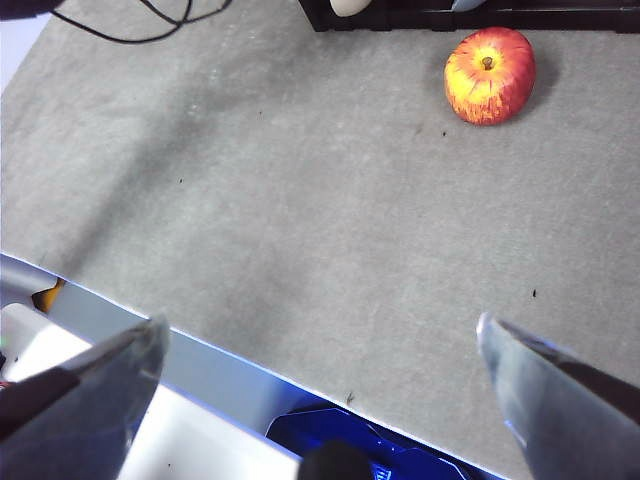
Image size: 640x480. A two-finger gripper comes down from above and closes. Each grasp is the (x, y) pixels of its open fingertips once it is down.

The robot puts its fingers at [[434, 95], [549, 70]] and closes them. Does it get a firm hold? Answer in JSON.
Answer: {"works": true}

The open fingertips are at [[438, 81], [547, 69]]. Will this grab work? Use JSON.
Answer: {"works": true}

